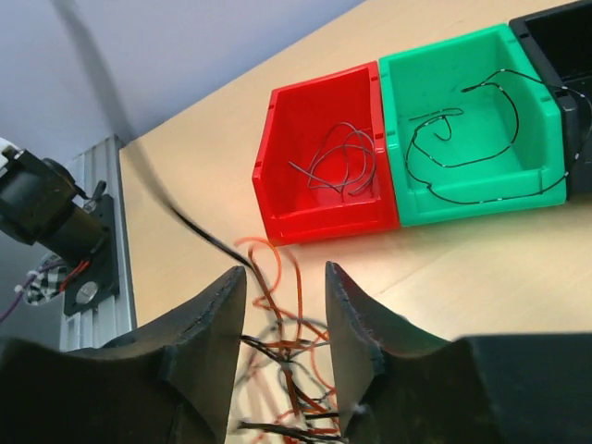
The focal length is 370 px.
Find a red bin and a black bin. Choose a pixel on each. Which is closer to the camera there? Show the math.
Red bin: at (324, 157), depth ~ 42.2 cm
Black bin: at (555, 28), depth ~ 32.5 cm
Compare the depths: 32.5 < 42.2
Answer: black bin
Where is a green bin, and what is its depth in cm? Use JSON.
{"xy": [462, 129], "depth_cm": 37.3}
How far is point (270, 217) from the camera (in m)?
0.330
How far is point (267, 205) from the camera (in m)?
0.328
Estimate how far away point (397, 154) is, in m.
0.287
